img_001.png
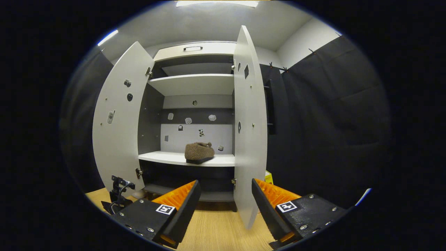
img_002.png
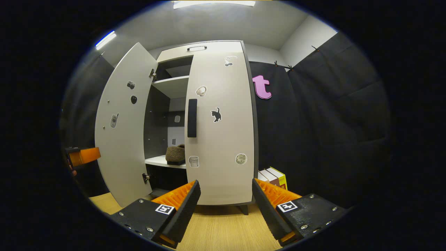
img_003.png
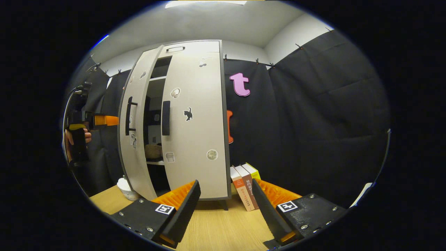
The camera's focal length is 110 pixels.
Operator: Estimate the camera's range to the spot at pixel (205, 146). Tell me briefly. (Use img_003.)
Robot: About 42.8 centimetres from the camera.
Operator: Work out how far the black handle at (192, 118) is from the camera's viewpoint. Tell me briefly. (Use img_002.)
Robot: Close to 37.3 centimetres.
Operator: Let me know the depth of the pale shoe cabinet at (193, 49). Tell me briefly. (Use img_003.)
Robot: That's 47.3 centimetres.
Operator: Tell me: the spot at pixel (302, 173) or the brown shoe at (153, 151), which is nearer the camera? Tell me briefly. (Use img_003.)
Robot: It looks like the brown shoe at (153, 151) is nearer.
